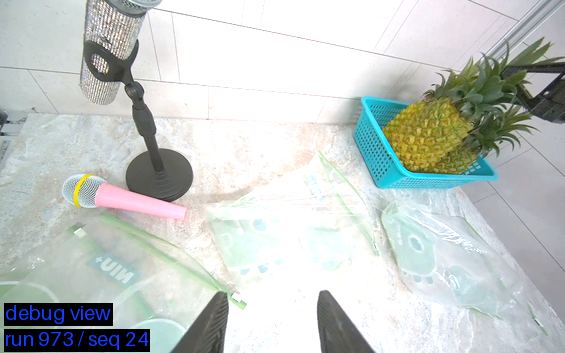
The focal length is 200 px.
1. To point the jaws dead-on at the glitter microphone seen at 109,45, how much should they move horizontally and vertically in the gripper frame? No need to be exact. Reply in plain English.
Needs 160 millimetres to the left and 115 millimetres up to point at the glitter microphone seen at 109,45.
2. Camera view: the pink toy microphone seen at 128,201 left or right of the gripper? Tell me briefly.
Hmm, left.
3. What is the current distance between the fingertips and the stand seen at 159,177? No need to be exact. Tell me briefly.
344 millimetres away.
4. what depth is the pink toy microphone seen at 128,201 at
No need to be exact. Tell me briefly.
That's 312 millimetres.
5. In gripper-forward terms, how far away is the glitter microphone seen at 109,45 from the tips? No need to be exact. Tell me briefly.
Around 167 millimetres to go.
